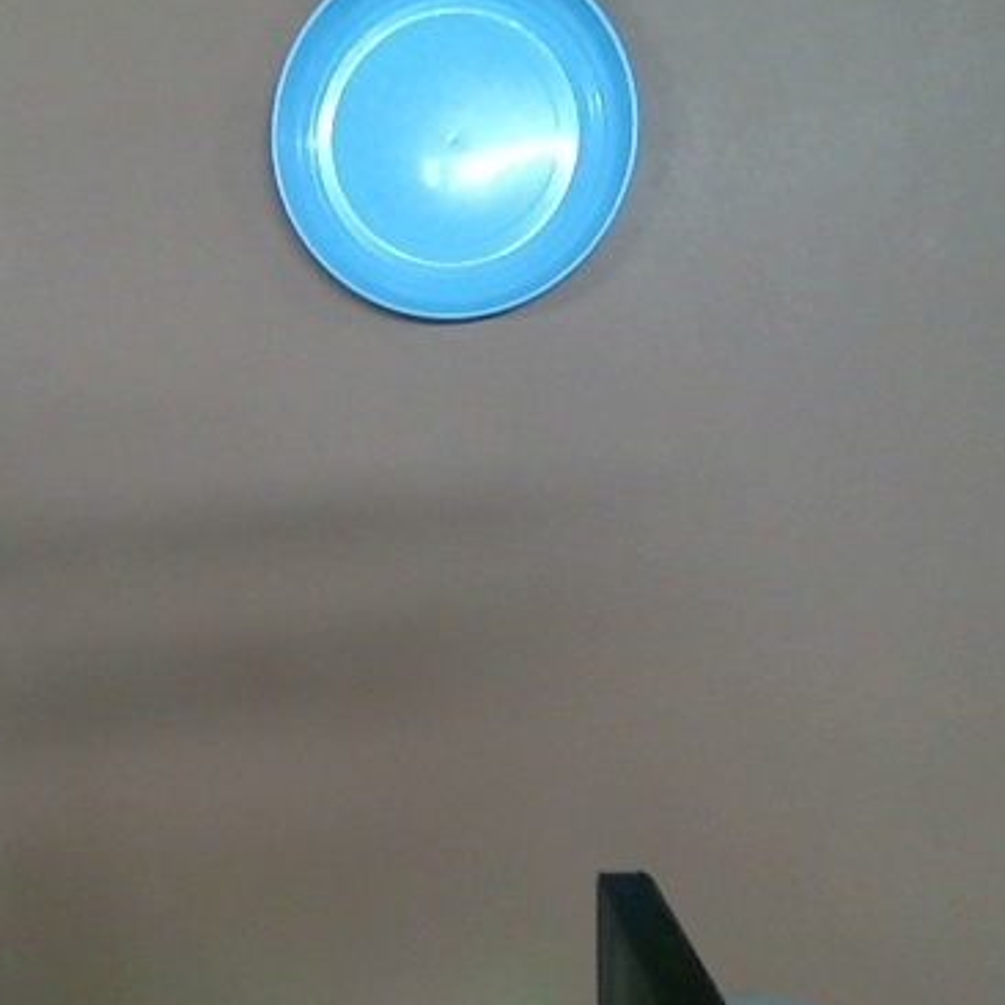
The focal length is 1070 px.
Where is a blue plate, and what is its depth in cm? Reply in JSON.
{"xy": [457, 100], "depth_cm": 58.9}
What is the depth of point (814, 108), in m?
0.567
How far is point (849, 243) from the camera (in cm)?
57.6
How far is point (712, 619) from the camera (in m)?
0.624
